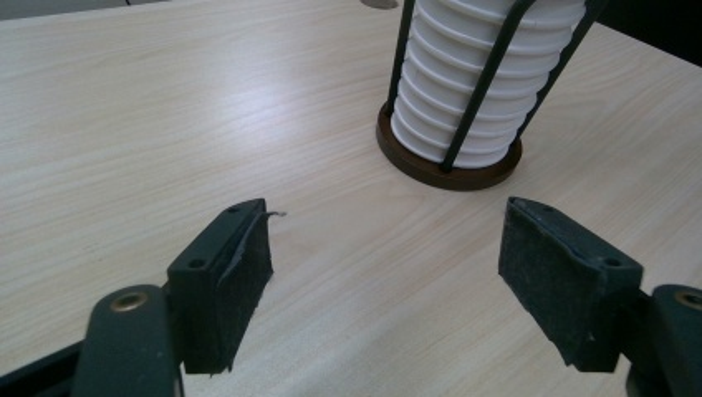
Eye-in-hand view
| depth to the surface at [533, 111] | 24 cm |
| the surface at [674, 85]–the surface at [606, 204] distance | 25 cm |
| the surface at [606, 204] depth | 25 cm |
| extra depth of the surface at [674, 85] over the surface at [548, 80] | 16 cm |
| the surface at [113, 66] depth from viewpoint | 29 cm |
| the surface at [323, 28] or the surface at [376, 141] farther away | the surface at [323, 28] |
